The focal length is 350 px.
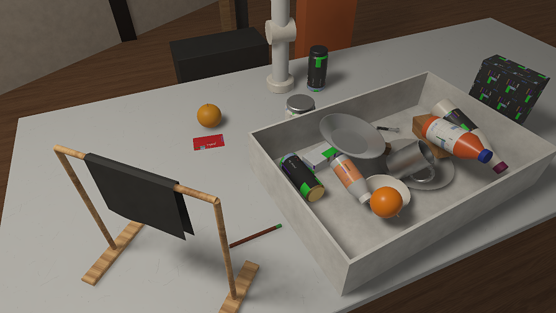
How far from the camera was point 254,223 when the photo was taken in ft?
2.646

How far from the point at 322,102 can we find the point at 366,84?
0.192 metres

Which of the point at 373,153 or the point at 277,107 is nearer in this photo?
the point at 373,153

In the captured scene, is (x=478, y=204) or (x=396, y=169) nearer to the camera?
(x=478, y=204)

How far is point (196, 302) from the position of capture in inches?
26.55

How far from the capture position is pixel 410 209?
0.831m

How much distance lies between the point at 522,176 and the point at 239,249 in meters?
0.652

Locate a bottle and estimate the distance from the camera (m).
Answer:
(351, 178), 0.796 m

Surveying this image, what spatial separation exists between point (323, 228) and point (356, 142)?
31.2cm

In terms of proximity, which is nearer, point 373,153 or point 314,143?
point 373,153

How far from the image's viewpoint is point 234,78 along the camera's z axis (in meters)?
1.262

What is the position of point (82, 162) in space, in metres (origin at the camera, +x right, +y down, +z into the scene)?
(-0.524, 0.016, 0.952)

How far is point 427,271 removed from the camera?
0.726 metres

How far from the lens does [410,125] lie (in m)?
1.062

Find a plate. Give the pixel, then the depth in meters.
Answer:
(352, 136), 0.904 meters

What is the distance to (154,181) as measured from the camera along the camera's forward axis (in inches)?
19.36

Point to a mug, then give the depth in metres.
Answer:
(411, 161), 0.815 metres

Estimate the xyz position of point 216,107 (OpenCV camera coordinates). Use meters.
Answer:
(-0.178, -0.142, 1.034)

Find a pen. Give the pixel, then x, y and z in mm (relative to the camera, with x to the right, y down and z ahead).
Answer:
(254, 236), at (-51, 174, 772)

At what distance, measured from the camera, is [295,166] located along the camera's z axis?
0.862m

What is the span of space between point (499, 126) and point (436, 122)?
20.2 centimetres
